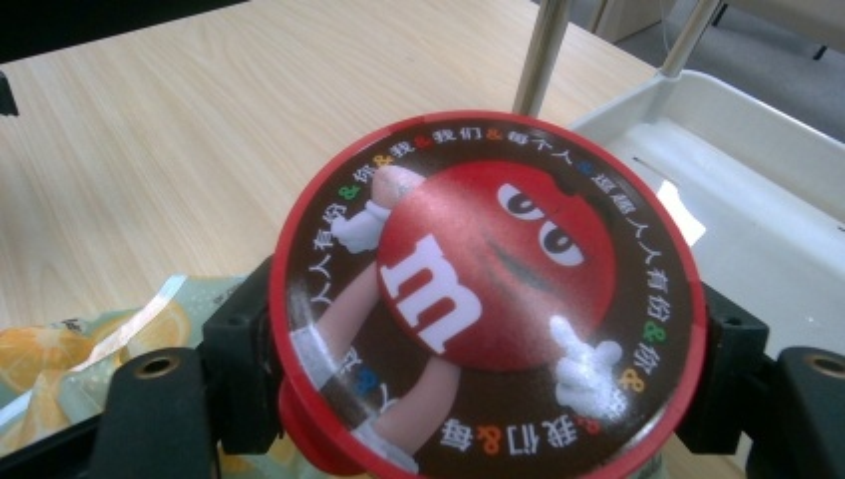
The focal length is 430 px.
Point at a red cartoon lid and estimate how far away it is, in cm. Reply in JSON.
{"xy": [489, 300], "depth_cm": 6.9}
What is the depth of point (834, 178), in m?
0.273
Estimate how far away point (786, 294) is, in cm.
24.7
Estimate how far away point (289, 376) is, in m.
0.061
